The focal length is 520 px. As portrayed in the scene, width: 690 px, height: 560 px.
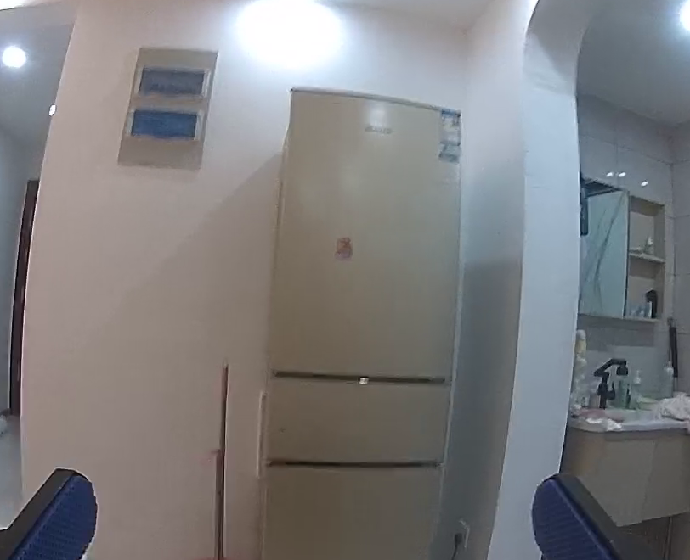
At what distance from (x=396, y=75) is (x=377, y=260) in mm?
1016

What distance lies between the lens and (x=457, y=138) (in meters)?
1.544

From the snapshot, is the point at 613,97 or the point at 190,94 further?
the point at 613,97

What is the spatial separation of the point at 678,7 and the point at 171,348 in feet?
7.596

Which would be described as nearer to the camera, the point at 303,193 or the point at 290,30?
the point at 303,193

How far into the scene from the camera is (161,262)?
1.808 m

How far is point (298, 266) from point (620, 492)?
1.464 metres

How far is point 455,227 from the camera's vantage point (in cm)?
152.0

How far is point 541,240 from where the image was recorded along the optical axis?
5.445 ft

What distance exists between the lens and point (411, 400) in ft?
4.756

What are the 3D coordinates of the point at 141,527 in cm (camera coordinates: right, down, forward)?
(-75.7, 92.1, 168.6)

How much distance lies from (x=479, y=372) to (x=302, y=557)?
0.910 meters

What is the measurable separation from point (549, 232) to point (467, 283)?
444 mm

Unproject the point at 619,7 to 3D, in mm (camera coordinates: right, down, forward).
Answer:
(1067, -1067, 1610)

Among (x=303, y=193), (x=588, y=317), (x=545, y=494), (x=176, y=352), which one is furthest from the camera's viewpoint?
(x=588, y=317)

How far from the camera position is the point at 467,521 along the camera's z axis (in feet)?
5.674

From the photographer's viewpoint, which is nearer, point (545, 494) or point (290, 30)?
point (545, 494)

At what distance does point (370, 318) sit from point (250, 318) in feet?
1.896

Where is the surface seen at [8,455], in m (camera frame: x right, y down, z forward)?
(-2.311, 1.173, 2.893)

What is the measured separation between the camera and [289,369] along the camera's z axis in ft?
4.556

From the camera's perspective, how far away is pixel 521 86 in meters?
1.696

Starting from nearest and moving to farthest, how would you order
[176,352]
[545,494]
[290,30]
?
[545,494] → [176,352] → [290,30]

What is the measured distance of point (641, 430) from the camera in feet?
5.517
